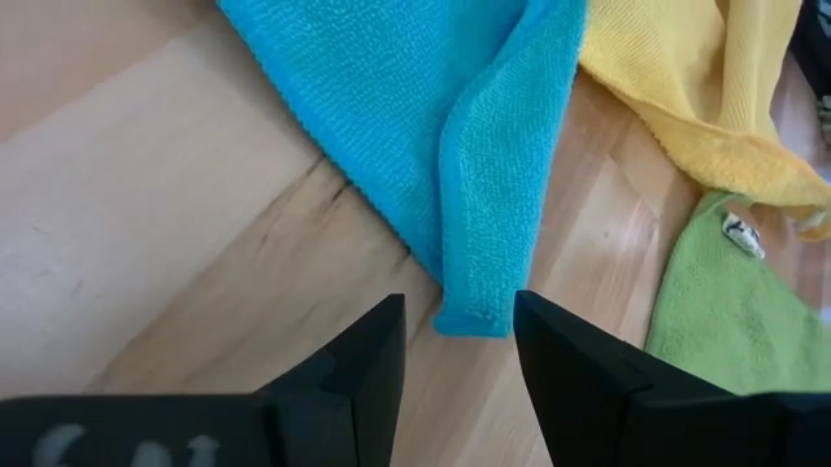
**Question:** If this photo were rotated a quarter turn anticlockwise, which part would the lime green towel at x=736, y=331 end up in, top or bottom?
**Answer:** top

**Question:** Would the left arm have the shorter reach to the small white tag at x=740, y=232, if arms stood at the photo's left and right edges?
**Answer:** no

